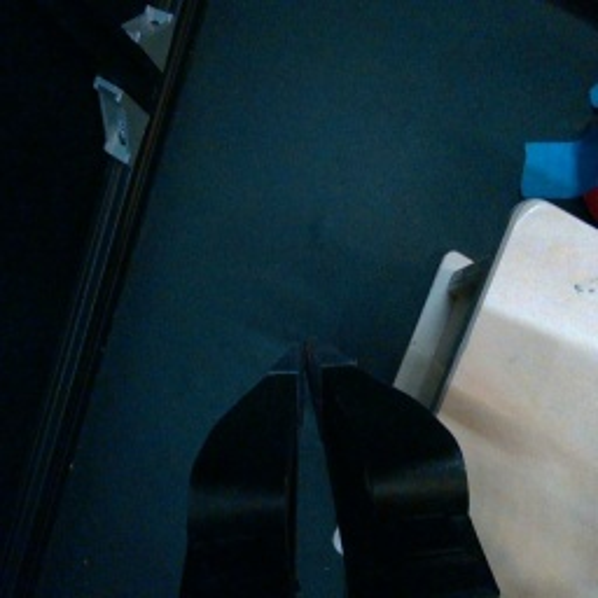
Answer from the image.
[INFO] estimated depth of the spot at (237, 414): 9.2 centimeters
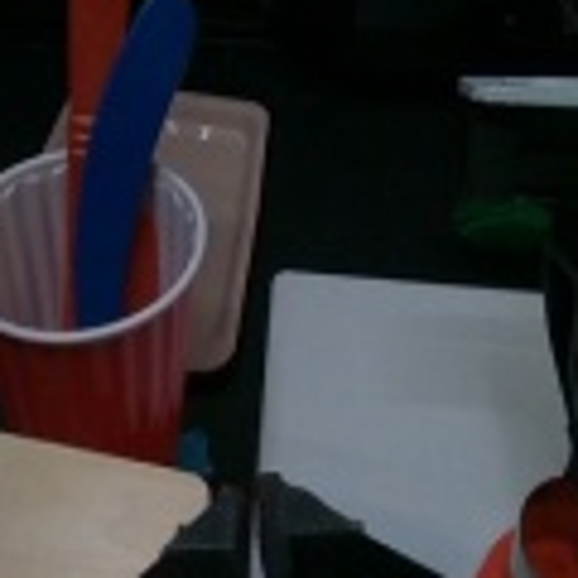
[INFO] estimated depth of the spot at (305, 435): 36.8 centimeters
